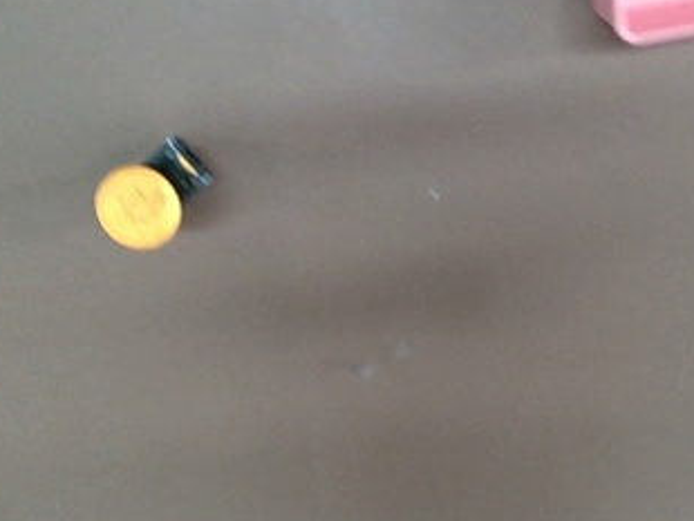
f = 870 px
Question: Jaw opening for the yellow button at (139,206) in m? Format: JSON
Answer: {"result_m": 0.040}

